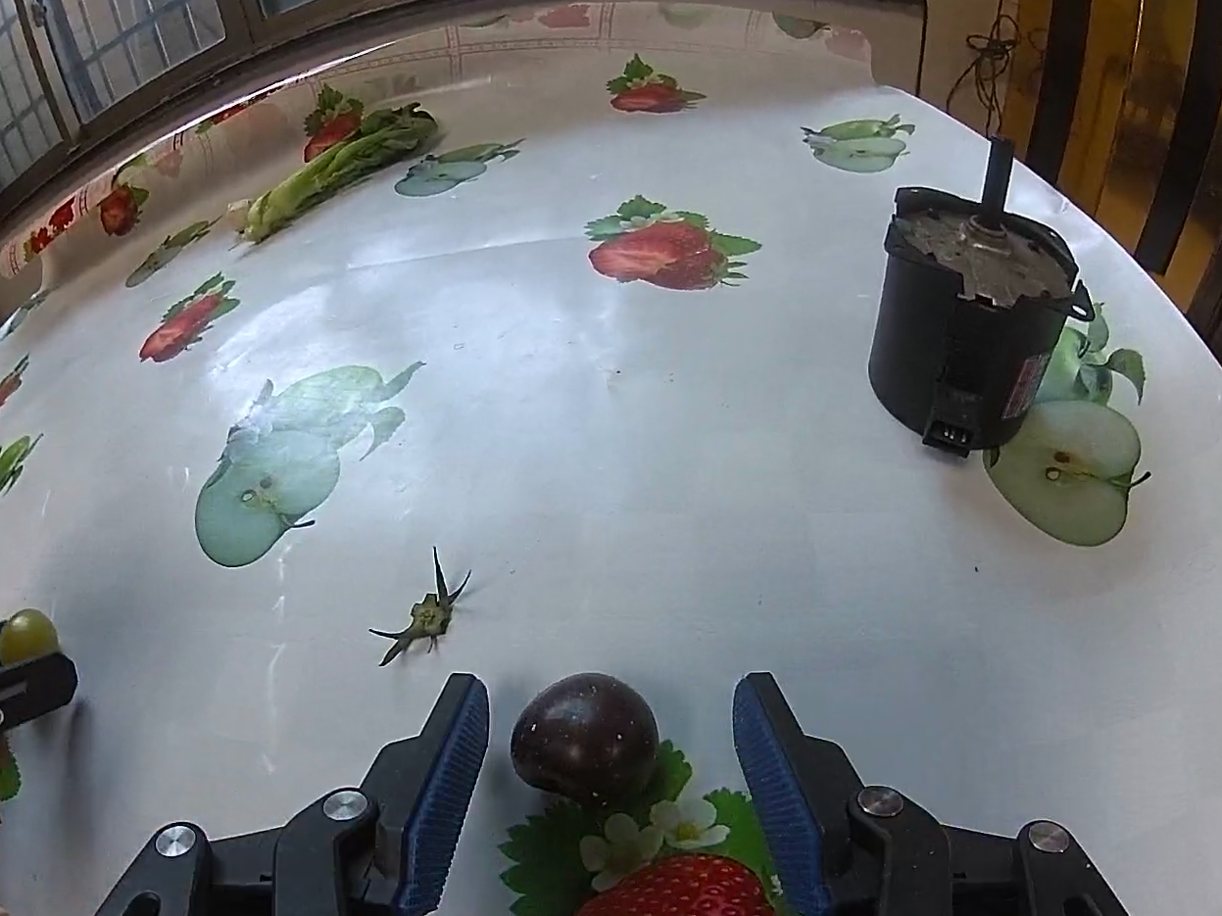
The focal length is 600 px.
would the dark purple plum be more than 4.2 centimeters across
(1) No
(2) Yes
(1)

Depth-wise, the green fruit calyx or the dark purple plum: which comes first?
(1) the green fruit calyx
(2) the dark purple plum
(2)

How much distance lies between the black motor @ column 968, row 325 and the dark purple plum @ column 584, row 738, point to point?
(1) 13.4 centimeters
(2) 4.5 centimeters
(3) 2.6 centimeters
(4) 7.8 centimeters
(1)

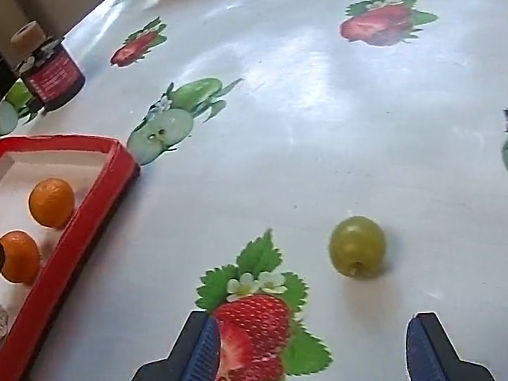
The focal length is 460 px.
Depth-wise, the green grape or the dark jar: which comes first?
(1) the green grape
(2) the dark jar
(1)

How much distance lies between the red-rimmed white tray @ column 82, row 228 and the green grape @ column 356, row 247, point to point?
(1) 16.7 centimeters
(2) 33.2 centimeters
(1)

